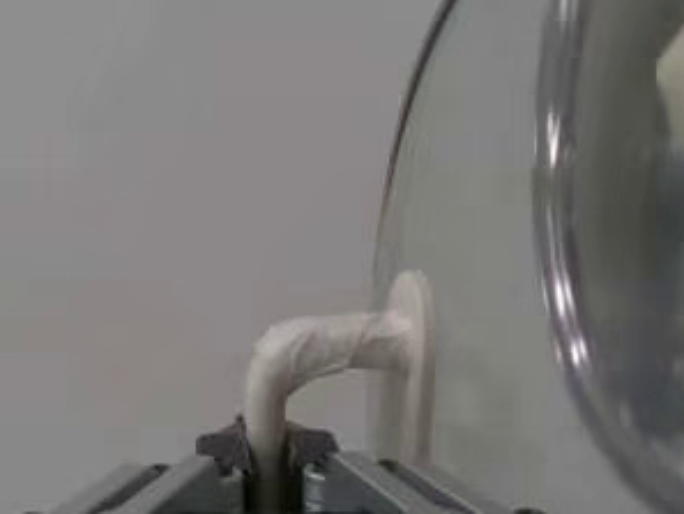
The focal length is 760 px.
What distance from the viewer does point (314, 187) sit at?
0.55 metres

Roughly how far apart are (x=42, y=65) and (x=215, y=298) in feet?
0.67

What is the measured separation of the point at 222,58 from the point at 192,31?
29 mm

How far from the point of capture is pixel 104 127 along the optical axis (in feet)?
1.70

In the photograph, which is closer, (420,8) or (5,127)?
(5,127)

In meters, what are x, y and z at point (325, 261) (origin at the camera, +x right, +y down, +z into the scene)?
(-0.013, 0.003, 0.549)

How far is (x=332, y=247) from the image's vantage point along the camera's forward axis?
0.55 meters

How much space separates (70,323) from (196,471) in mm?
370

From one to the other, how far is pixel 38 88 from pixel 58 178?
0.213 feet

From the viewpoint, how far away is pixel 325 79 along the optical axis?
0.54 metres

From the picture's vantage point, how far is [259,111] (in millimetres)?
537

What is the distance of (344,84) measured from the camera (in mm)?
546

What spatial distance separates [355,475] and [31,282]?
1.299 ft

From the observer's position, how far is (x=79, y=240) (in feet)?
1.70

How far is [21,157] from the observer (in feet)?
1.67

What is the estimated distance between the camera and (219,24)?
52.9 centimetres

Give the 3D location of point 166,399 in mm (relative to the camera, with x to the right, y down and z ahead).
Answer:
(-127, 103, 534)

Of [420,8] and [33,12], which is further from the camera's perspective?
[420,8]

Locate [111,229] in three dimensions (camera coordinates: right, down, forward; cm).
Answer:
(-16.4, -2.0, 52.2)
